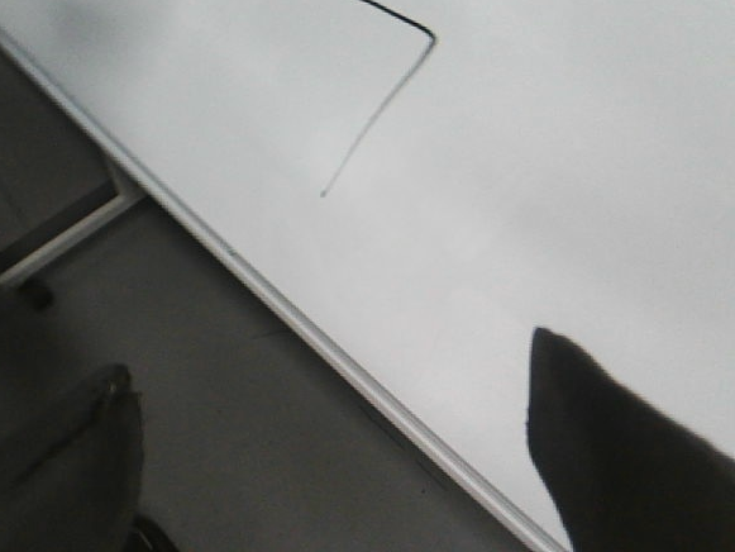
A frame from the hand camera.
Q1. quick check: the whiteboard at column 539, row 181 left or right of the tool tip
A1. right

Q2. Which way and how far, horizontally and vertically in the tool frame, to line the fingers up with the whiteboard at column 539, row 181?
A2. 11.5 cm to the right, 2.5 cm down

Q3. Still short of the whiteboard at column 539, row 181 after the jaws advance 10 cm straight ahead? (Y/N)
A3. Y

